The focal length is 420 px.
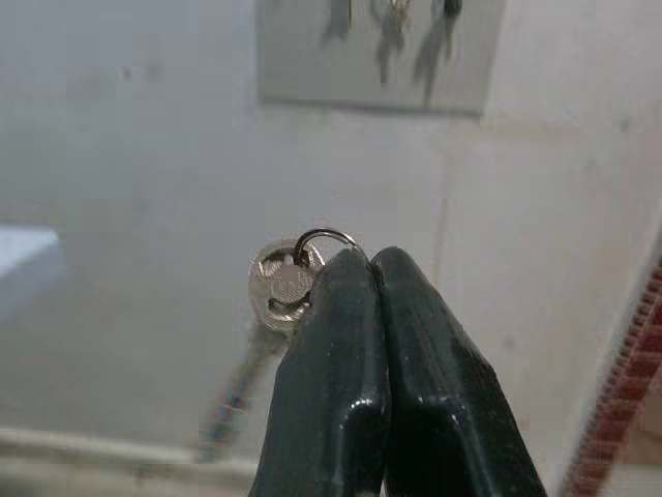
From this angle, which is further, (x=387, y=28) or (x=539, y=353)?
(x=539, y=353)

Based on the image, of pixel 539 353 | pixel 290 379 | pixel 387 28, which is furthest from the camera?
pixel 539 353

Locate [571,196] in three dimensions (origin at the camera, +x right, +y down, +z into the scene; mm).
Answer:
(274, -53, 480)

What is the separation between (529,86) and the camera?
17.00 inches

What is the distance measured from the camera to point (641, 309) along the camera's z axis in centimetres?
52.9

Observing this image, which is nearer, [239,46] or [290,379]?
[290,379]

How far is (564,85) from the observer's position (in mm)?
427

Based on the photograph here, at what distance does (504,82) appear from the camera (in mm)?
433

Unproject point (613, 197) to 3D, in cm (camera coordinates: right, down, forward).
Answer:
(31.9, -5.2, 47.4)

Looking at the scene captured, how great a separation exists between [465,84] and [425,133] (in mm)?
63

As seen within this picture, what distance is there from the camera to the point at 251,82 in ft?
1.563

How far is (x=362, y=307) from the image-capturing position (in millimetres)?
69

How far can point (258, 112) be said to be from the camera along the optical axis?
49.1 cm

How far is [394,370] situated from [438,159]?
448 mm

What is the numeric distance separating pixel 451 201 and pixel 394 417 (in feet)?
1.532

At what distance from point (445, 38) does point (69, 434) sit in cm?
100.3

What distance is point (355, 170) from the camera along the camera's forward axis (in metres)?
0.501

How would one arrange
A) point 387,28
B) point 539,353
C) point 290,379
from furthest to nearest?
1. point 539,353
2. point 387,28
3. point 290,379

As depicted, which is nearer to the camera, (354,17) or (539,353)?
(354,17)

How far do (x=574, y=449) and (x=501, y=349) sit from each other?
23.6 centimetres

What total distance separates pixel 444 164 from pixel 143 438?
0.770 metres

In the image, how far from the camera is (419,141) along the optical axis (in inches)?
18.63

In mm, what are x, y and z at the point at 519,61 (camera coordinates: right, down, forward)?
(189, -183, 422)
